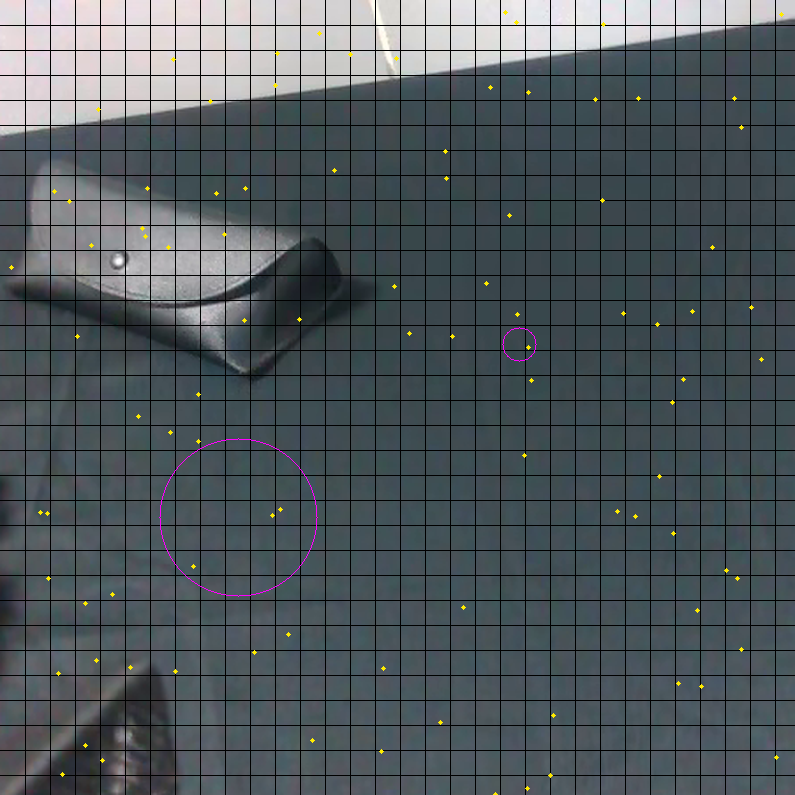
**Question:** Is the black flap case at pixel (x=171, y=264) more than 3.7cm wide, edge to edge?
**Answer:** Yes.

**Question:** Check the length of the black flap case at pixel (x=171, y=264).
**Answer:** 15.4cm.

